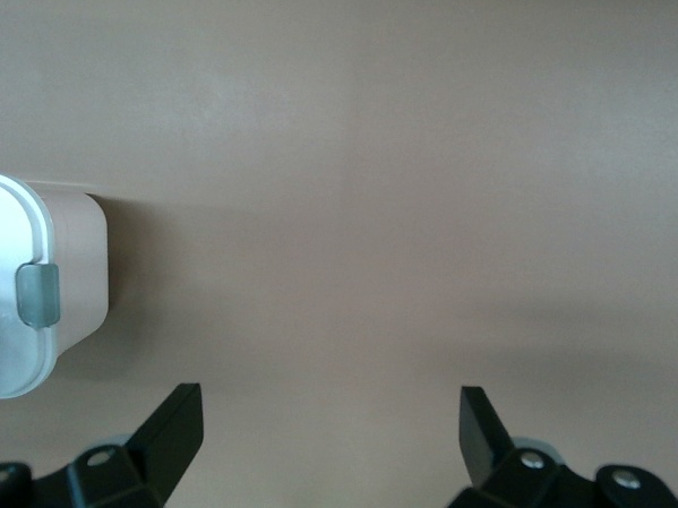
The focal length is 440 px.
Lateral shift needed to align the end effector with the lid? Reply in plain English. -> Around 31.6 cm to the left.
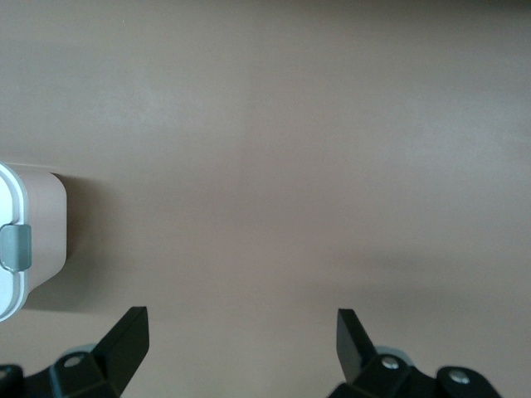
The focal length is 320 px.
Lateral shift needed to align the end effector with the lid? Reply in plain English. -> Around 32.5 cm to the left.
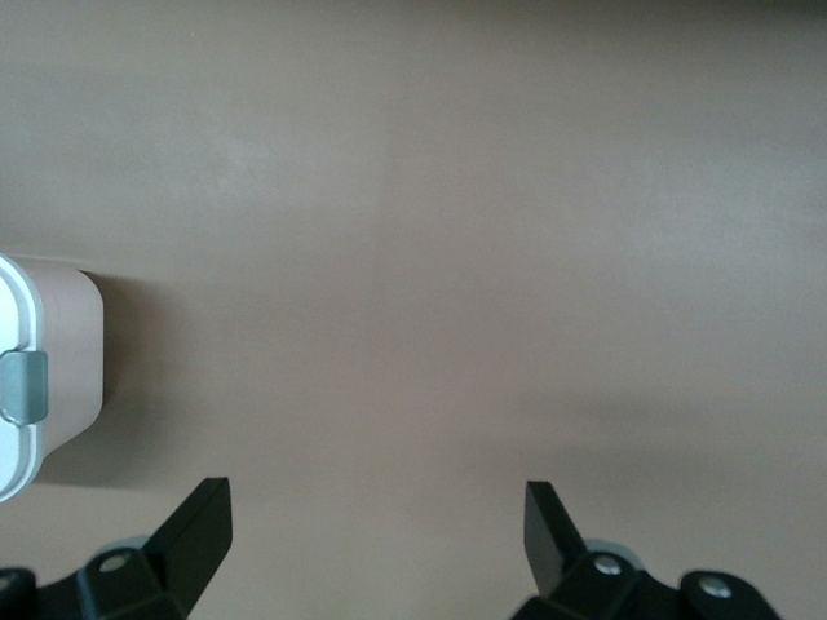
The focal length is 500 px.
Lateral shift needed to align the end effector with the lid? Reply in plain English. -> Around 32.6 cm to the left.
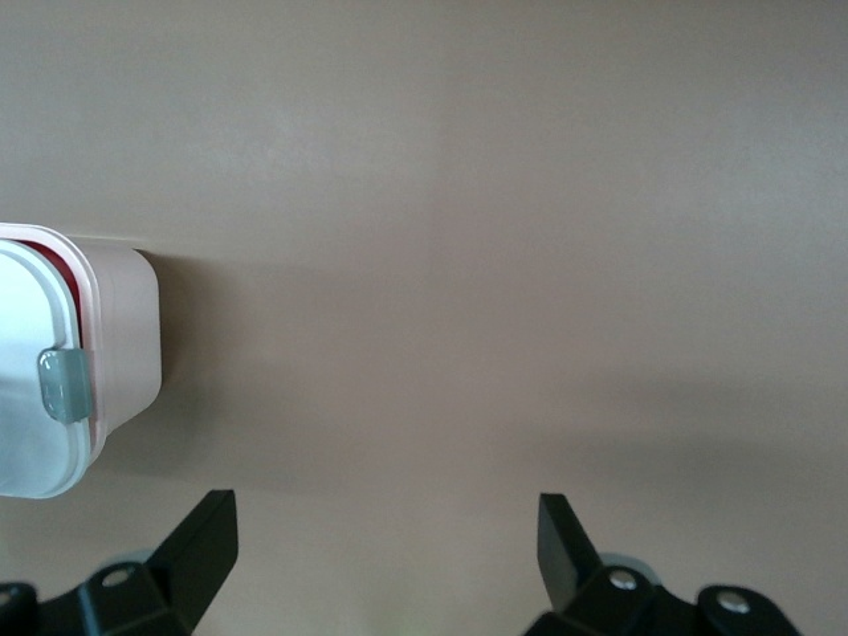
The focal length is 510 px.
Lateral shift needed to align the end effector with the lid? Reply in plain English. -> Around 31.4 cm to the left.
